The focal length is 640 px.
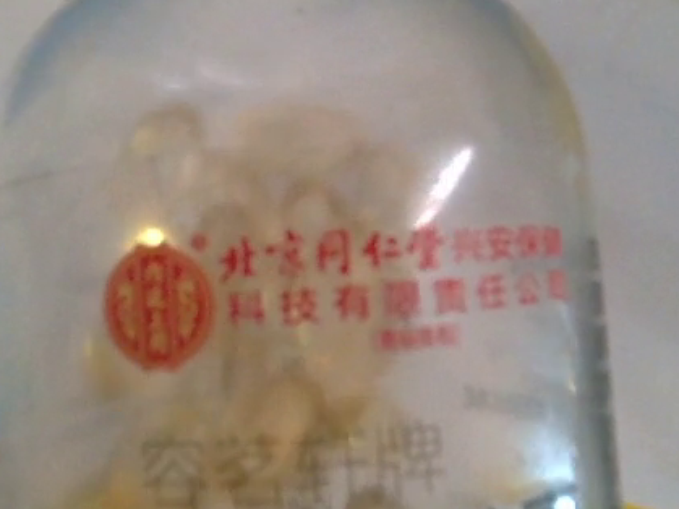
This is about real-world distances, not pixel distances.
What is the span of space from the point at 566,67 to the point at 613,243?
180mm

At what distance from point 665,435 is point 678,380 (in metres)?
0.04

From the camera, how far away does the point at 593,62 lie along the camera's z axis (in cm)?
52.5

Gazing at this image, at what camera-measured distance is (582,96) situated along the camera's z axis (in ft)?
1.63

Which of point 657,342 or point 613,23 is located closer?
point 657,342

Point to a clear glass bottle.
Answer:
(300, 286)

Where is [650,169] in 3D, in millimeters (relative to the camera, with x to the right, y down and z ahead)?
(218, -60, 455)

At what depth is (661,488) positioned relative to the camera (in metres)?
0.31

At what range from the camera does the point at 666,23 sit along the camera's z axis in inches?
22.67

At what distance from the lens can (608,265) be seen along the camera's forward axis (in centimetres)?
39.4

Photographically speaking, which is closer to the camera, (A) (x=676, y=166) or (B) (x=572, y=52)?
(A) (x=676, y=166)

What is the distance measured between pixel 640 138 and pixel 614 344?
189 mm

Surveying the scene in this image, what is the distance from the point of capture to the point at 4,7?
1.526 feet

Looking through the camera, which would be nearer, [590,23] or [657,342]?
[657,342]

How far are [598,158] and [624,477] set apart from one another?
230mm

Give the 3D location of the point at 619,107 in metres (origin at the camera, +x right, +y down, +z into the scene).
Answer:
(0.213, -0.112, 0.494)

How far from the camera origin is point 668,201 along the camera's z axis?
0.44 meters

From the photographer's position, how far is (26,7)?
18.45 inches
